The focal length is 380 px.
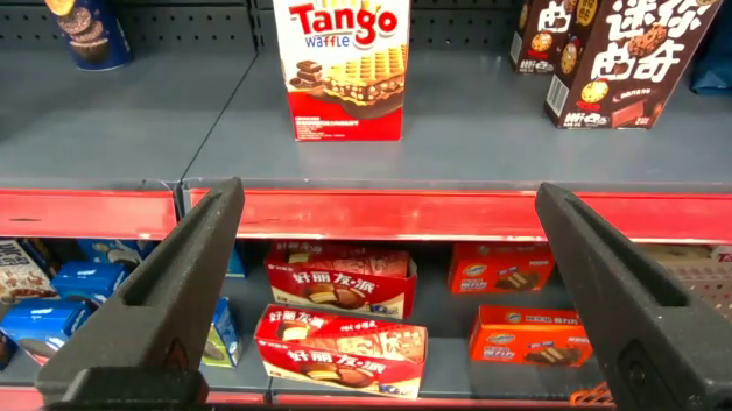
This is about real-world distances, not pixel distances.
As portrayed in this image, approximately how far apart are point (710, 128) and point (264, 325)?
506 mm

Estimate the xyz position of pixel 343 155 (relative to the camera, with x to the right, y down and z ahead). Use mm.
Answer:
(-17, -39, 299)

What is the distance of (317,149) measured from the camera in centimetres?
30.6

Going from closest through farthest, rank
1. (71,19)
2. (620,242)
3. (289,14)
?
1. (620,242)
2. (289,14)
3. (71,19)

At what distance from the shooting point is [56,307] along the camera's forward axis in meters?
0.51

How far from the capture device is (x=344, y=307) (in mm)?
592

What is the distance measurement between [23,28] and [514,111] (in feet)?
2.03

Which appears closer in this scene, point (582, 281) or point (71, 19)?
point (582, 281)

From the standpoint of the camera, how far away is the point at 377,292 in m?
0.56

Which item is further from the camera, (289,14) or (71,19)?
(71,19)

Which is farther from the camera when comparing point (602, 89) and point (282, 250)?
point (282, 250)

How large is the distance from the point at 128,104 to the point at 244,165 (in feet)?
0.60

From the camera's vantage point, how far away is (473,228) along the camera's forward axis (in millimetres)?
276

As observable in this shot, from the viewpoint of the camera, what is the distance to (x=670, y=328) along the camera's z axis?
0.07 meters

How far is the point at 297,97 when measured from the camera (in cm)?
28.9

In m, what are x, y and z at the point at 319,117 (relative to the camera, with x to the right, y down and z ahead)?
(-0.036, -0.070, 0.300)

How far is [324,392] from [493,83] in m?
0.45

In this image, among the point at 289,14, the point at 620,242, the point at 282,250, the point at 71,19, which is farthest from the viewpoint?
the point at 282,250

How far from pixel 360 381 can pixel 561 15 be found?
0.48m

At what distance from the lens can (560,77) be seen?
323 millimetres

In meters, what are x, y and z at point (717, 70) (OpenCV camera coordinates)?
(0.339, -0.131, 0.363)

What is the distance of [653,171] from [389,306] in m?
0.38

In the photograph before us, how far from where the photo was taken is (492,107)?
0.36 m
